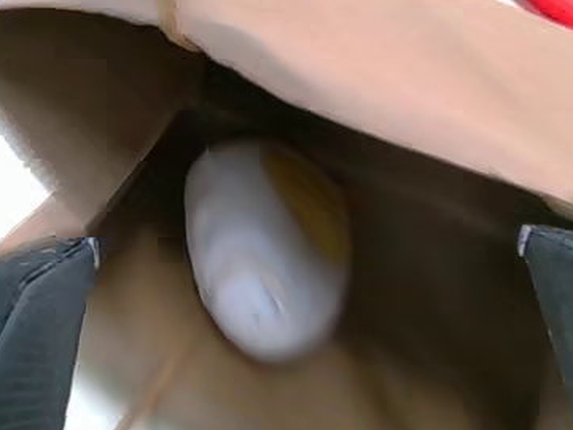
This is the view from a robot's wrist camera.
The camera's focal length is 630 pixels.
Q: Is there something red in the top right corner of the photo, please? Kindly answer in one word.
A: Yes
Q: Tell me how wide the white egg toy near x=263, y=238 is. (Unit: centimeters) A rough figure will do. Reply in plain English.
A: Roughly 6 cm.
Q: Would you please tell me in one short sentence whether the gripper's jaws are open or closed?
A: The gripper's jaws are open.
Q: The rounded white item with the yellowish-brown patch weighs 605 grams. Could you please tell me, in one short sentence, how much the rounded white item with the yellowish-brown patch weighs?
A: It weighs 605 grams.
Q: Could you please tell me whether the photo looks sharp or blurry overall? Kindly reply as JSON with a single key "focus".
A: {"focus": "blurry"}
